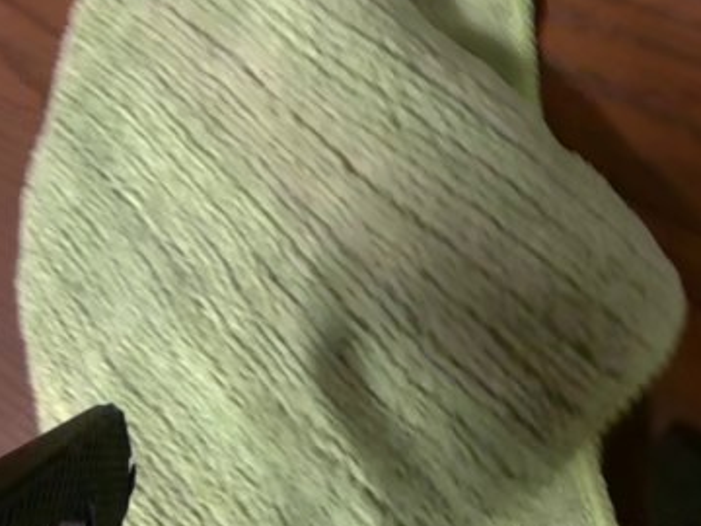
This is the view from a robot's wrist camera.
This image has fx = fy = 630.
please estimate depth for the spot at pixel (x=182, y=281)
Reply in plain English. The depth of the spot at pixel (x=182, y=281) is 14.8 cm.
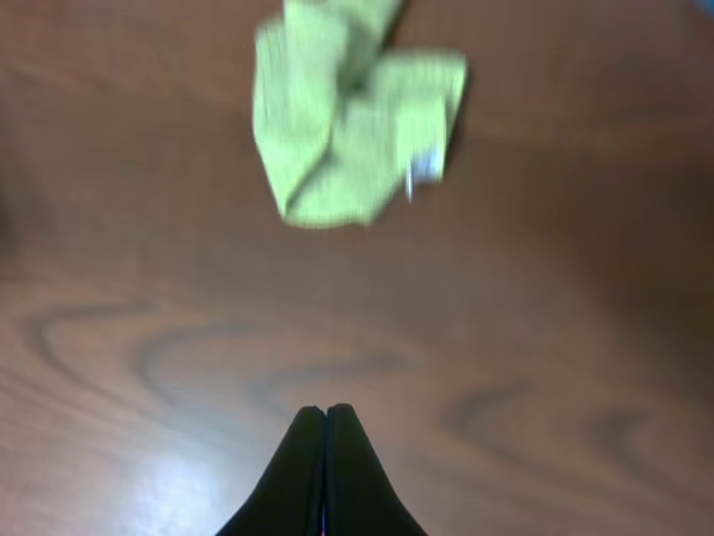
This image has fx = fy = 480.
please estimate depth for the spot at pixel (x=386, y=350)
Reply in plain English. The depth of the spot at pixel (x=386, y=350) is 34.5 cm.
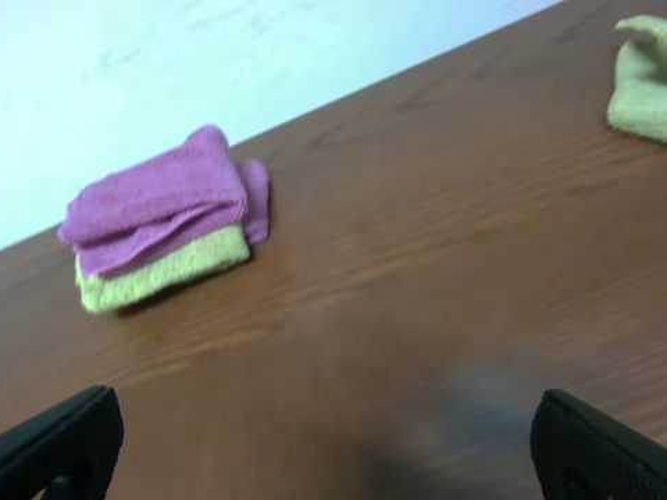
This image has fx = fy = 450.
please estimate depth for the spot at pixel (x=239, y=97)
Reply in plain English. The depth of the spot at pixel (x=239, y=97) is 58.5 cm.
